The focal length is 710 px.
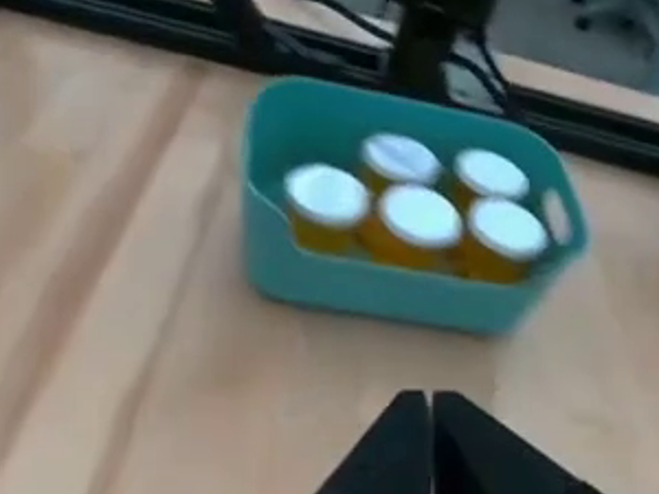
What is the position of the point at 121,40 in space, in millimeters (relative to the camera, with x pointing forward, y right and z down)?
(623, -175, -174)

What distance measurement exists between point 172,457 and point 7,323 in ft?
0.382

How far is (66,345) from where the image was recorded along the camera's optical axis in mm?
366

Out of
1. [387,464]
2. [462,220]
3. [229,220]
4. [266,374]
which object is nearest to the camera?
[387,464]

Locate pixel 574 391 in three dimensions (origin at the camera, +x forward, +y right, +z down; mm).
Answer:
(416, 147, 87)

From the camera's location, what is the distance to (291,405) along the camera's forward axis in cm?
36.7

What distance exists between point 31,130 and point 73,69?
93mm

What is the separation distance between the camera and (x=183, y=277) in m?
0.421

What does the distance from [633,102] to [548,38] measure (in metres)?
2.530

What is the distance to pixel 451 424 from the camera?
0.294ft

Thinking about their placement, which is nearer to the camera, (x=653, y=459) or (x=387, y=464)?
(x=387, y=464)

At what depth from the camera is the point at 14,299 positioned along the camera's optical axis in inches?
15.09

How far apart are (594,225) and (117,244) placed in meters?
0.363

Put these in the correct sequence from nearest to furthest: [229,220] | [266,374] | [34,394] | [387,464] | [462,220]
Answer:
[387,464]
[34,394]
[266,374]
[462,220]
[229,220]

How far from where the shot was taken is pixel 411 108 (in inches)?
18.72

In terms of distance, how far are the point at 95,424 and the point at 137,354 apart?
1.86 inches

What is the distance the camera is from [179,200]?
0.476 metres

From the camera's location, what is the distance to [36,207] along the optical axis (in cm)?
44.1

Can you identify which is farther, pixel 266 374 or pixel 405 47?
pixel 405 47

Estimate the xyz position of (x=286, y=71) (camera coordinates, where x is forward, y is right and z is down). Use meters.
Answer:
(0.625, -0.036, -0.150)

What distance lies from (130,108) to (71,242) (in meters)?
0.158

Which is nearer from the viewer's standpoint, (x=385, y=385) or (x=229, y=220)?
(x=385, y=385)

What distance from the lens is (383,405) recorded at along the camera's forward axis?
0.379 m
